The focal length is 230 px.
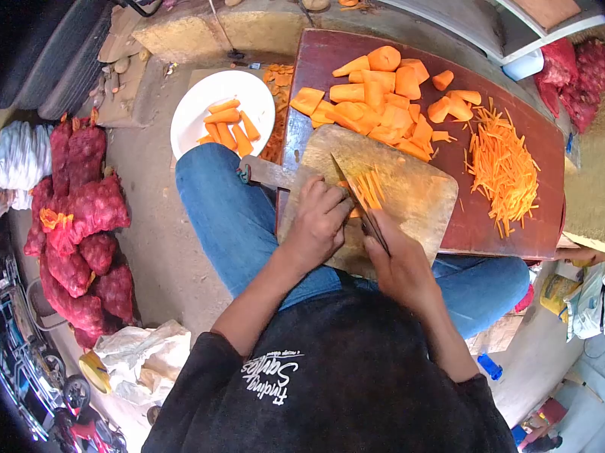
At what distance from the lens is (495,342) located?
899mm

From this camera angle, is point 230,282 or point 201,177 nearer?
point 201,177

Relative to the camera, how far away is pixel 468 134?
372 millimetres

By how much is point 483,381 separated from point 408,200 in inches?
14.09

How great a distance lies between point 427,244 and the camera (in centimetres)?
38.5

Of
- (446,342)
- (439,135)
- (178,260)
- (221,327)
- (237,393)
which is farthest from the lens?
(178,260)

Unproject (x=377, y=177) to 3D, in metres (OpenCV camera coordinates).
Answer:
(0.125, -0.084, 0.373)

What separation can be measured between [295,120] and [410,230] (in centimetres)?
29.0

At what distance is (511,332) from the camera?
0.881m

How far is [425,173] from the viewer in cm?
36.5

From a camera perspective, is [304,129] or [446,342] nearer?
[446,342]

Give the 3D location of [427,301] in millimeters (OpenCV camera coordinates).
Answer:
(167, 100, 266)

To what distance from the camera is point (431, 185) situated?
36.9 cm

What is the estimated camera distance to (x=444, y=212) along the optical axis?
375 mm

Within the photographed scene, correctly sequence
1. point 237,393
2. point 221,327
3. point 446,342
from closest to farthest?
point 237,393
point 446,342
point 221,327

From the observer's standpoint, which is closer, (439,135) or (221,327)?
(221,327)

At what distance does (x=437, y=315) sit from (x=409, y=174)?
24.1 cm

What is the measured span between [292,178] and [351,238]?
0.143 metres

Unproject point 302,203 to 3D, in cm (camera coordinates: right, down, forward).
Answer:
(-0.1, -3.4, 34.3)

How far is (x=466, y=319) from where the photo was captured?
37.0cm

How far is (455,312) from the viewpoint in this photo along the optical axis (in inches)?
15.14

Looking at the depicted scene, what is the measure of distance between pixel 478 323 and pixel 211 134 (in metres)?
1.001

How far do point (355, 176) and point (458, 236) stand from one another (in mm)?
262
